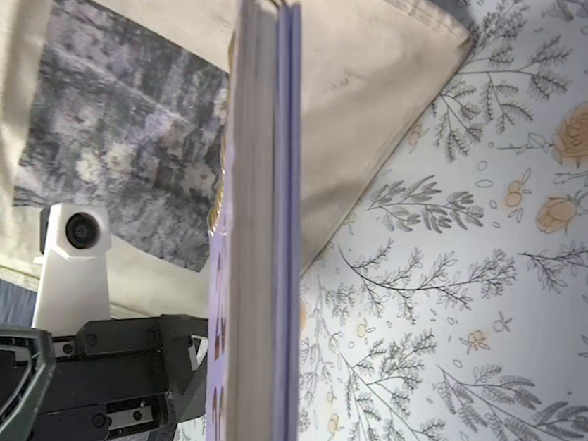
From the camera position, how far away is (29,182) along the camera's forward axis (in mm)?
349

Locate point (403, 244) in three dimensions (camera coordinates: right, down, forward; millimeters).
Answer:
(72, 17, 326)

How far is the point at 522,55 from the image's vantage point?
289mm

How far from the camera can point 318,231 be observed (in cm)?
40.6

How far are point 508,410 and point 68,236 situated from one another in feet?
0.86

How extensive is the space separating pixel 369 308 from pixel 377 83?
14.7 cm

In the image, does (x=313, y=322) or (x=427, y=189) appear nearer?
(x=427, y=189)

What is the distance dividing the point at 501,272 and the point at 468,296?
2.1cm

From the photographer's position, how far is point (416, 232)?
12.59 inches

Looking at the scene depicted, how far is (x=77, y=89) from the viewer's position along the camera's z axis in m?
0.33

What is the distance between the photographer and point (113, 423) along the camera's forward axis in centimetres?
25.5

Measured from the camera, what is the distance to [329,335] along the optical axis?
36.8cm

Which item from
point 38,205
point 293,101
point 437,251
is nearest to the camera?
point 293,101

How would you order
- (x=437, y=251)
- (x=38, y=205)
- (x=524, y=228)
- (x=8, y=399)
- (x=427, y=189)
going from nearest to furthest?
(x=8, y=399) < (x=524, y=228) < (x=437, y=251) < (x=427, y=189) < (x=38, y=205)

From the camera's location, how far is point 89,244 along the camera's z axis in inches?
11.46

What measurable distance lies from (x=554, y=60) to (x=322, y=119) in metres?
0.15

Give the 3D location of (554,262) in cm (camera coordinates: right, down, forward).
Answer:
(12.1, 2.0, 23.5)

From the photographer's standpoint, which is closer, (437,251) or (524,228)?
(524,228)

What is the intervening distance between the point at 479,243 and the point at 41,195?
31.5 cm

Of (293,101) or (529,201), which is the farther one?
(529,201)

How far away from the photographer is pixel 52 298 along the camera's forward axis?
27.4cm

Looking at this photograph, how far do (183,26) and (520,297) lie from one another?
258 millimetres

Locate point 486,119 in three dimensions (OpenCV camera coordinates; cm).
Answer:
(11.0, -5.3, 29.7)
